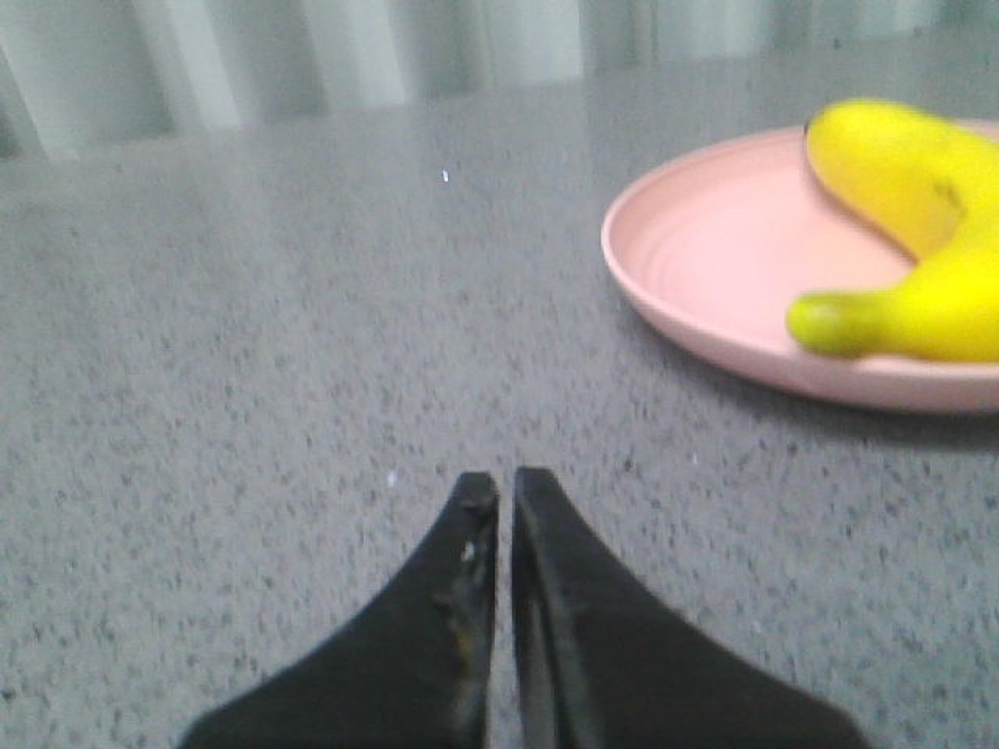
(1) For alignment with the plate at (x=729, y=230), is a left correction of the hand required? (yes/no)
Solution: no
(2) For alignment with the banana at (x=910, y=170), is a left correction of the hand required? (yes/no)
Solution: no
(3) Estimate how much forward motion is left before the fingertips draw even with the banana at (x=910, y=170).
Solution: 0.176 meters in the pointing direction.
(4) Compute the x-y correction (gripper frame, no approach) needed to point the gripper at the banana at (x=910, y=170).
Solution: Shift 0.146 meters to the right and 0.033 meters up.
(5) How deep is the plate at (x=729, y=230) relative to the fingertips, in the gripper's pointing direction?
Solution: Around 0.231 meters to go.
